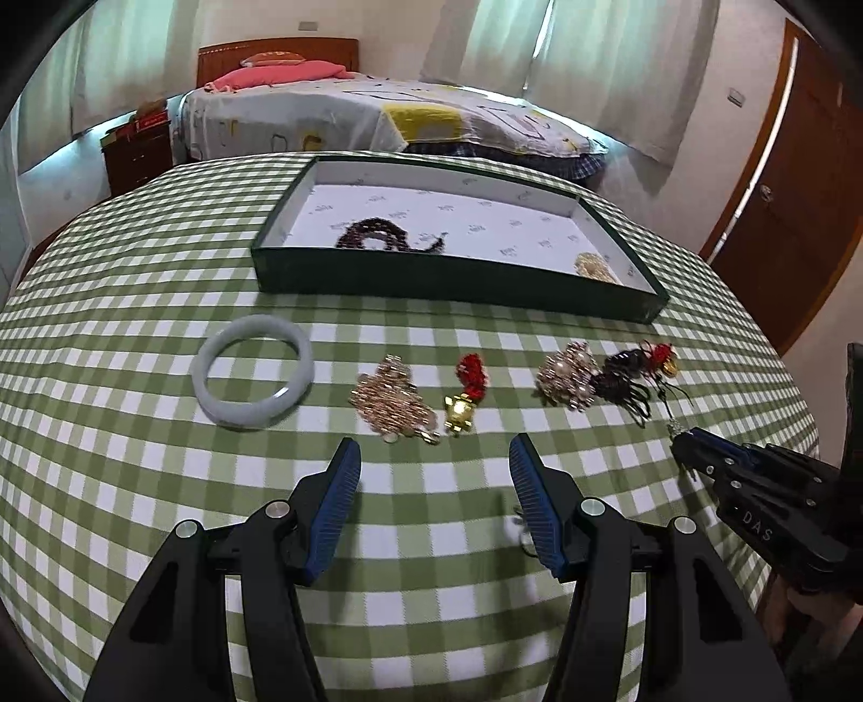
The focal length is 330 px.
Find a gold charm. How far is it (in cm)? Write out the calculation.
Location: (459, 408)
Opposite edges: (459, 435), (460, 395)
Size in pixels = sqrt((460 - 459)^2 + (435 - 395)^2) = 40 px
Real size ≈ 2.0 cm
Distance from the camera = focal length * real size / size in pixels = 330 * 2.0 / 40 = 16.5 cm
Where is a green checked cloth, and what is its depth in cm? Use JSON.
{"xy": [430, 603], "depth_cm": 10.4}
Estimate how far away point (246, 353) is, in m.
0.164
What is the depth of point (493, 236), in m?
0.297
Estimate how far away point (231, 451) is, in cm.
12.8
